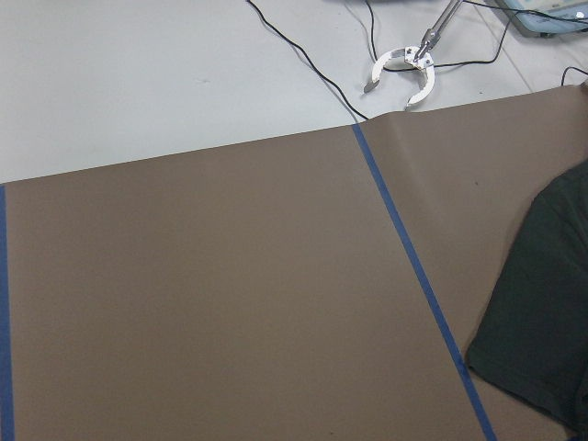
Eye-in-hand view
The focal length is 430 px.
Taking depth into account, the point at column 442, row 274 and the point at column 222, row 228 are 242 millimeters apart.
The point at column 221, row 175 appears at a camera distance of 478 millimeters.
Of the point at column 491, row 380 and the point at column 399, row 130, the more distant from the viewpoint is the point at column 399, row 130.
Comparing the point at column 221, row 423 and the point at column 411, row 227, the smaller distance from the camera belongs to the point at column 221, row 423.
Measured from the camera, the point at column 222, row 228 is 451 millimeters away.
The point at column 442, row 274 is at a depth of 464 millimeters.
